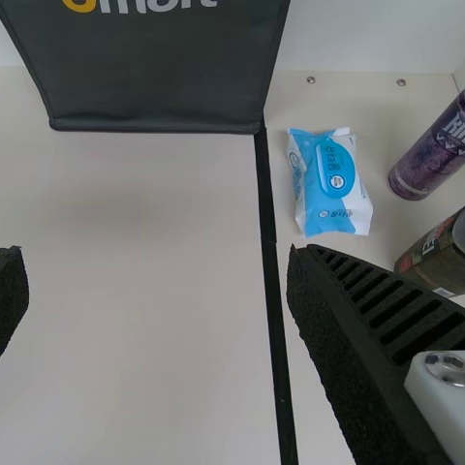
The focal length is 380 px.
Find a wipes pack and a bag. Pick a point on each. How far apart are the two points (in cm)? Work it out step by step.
Wipes pack: at (333, 202), depth ≈ 43.9 cm
Bag: at (116, 65), depth ≈ 44.0 cm
Difference in the image plane ≈ 29.8 cm
Depth difference = 44.0 - 43.9 = 0.1 cm
Straight-line distance = sqrt(difference in the image plane^2 + depth difference^2) = sqrt(29.8^2 + 0.1^2) = 29.8 cm
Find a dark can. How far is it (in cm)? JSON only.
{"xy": [449, 261], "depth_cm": 35.5}
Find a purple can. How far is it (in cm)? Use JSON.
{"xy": [462, 130], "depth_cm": 38.0}
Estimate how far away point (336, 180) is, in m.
0.443
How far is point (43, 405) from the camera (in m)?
0.393
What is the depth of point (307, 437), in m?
0.384
